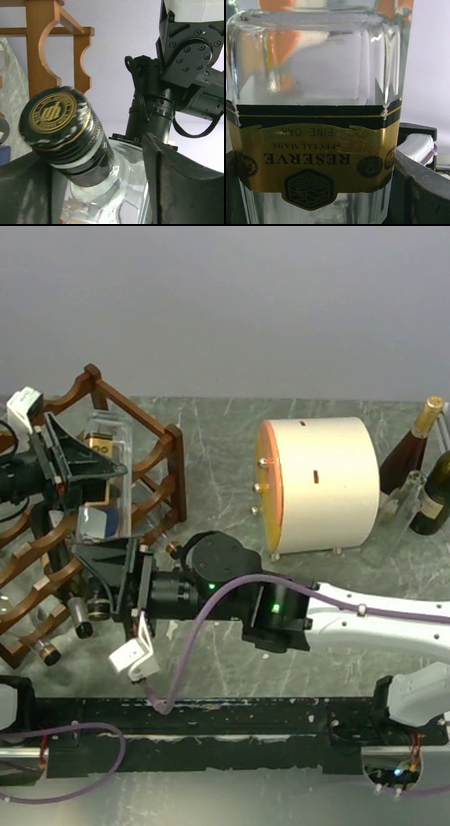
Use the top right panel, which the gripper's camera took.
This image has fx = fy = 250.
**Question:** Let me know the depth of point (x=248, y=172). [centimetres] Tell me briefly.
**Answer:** The camera is separated from point (x=248, y=172) by 9.9 cm.

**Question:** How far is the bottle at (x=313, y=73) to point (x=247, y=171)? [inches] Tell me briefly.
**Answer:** The distance separating the bottle at (x=313, y=73) and point (x=247, y=171) is roughly 1.9 in.

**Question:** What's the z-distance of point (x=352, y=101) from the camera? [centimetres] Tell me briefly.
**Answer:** Point (x=352, y=101) lies at roughly 9.0 cm from the camera.

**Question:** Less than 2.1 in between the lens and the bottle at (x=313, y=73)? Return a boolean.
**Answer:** false

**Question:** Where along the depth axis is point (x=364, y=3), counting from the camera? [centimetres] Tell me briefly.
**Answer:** Point (x=364, y=3) sits 8.3 cm from the camera.

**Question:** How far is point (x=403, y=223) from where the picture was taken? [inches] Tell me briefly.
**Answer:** From where the picture was taken, point (x=403, y=223) is about 3.5 in away.

